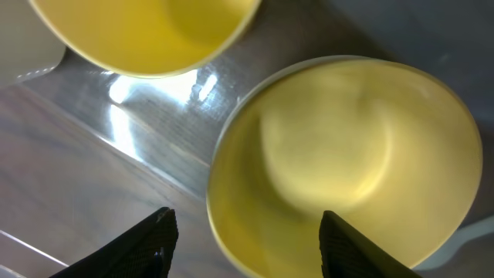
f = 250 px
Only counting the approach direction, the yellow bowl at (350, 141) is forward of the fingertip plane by 7 centimeters.
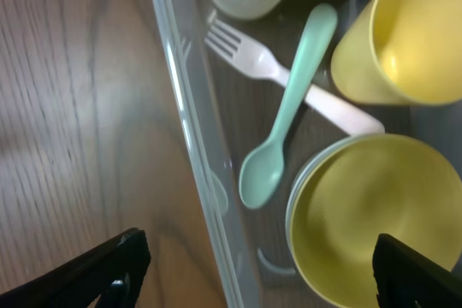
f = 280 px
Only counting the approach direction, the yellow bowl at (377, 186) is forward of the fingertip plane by 12 centimeters.
